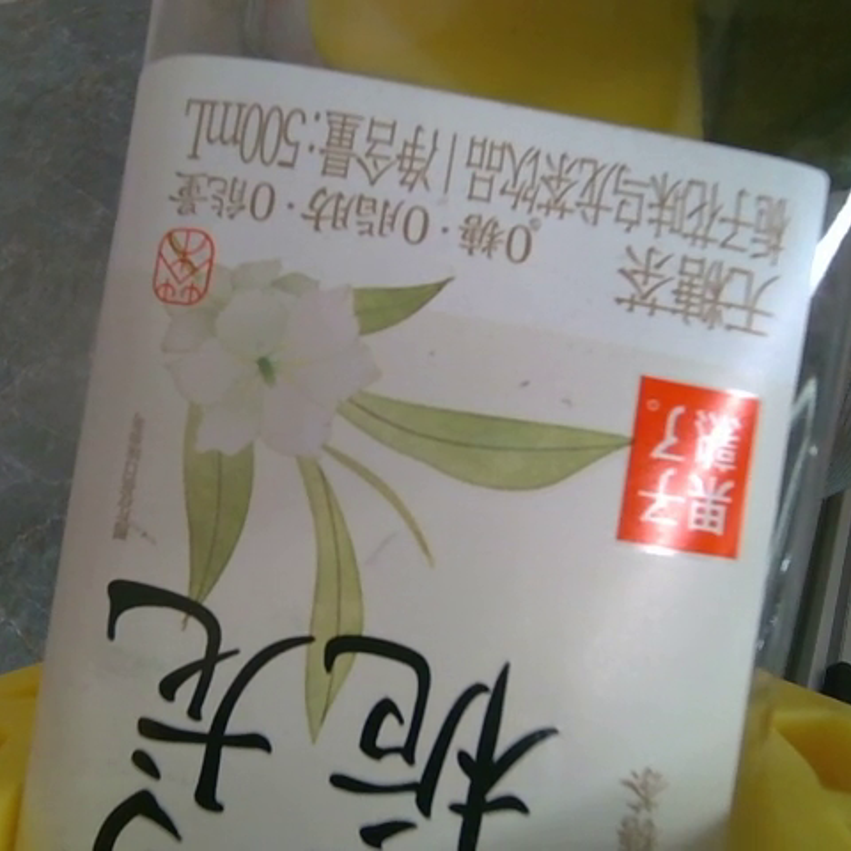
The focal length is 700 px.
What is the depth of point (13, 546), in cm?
30.9
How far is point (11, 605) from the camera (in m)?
0.296
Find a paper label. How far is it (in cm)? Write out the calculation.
Location: (426, 479)
Edge pixels: (81, 445), (766, 552)
Apparent size = sqrt((766 - 81)**2 + (552 - 445)**2) = 693 px
Physical size ~ 5.5 cm
Depth = focal length * physical size / apparent size = 700 * 5.5 / 693 = 5.6 cm
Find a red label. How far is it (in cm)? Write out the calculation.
Location: (694, 433)
Edge pixels: (676, 550), (702, 389)
Apparent size = sqrt((702 - 676)**2 + (550 - 389)**2) = 163 px
Physical size ~ 1.2 cm
Depth = focal length * physical size / apparent size = 700 * 1.2 / 163 = 5.2 cm
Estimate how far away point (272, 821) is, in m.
0.051
